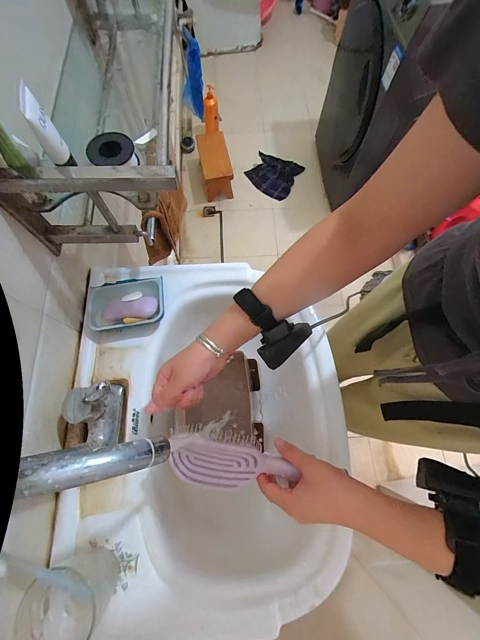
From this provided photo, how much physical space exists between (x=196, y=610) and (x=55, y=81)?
1299mm

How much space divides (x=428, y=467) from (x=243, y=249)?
1623mm

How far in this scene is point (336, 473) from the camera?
29.5cm

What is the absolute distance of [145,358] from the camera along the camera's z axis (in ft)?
1.630

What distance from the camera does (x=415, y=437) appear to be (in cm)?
54.6

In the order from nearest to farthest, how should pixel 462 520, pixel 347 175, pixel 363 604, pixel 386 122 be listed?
pixel 462 520, pixel 363 604, pixel 386 122, pixel 347 175

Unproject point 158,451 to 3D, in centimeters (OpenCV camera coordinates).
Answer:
(-6.9, 11.1, 23.0)

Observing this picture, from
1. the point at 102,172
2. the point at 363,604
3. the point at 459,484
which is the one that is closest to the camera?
the point at 459,484

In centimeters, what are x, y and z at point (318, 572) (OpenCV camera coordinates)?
(11.2, 36.2, 39.0)

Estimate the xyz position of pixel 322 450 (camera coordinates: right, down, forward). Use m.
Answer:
(0.138, 0.219, 0.459)

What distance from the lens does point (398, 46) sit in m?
0.974

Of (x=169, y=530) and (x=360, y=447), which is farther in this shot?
(x=360, y=447)

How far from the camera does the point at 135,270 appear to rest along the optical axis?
1.819 ft

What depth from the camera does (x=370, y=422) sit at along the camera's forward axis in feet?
2.261

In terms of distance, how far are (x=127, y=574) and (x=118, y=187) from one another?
1.725ft

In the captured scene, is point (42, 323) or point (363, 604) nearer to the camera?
point (42, 323)

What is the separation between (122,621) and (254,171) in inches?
88.94

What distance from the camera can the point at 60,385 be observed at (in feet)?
1.441

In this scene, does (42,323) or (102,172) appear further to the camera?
(42,323)

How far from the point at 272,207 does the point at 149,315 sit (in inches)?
63.18

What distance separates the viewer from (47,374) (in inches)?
16.63

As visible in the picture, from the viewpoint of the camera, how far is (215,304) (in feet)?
1.814

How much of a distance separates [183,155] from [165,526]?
2.499 meters
